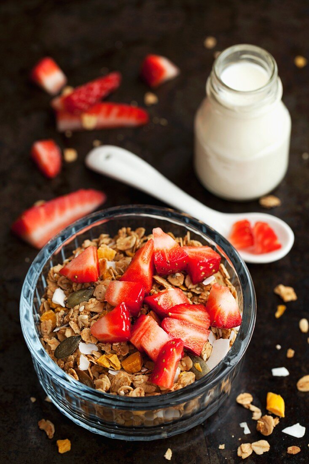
Operator: Between the ribbed glass bowl rim at pixel (118, 399) and the red strawberry at pixel (55, 216), how much farther out is the latter (meters)? No need to be exact. Just the number.
Robot: 0.12
Operator: Determine the additional camera distance of the glass milk bottle at pixel (241, 126) over the glass bowl at pixel (124, 407). Use meters. No need to be exact. Just the number.
Robot: 0.08
Operator: What's the distance from my viewpoint to the coconut flake at pixel (218, 352) (meters)? No need to be exact. Just the number.
Robot: 0.46
Operator: depth of the white ceramic spoon
Use meters. No need to be exact. Just the number.
Robot: 0.55
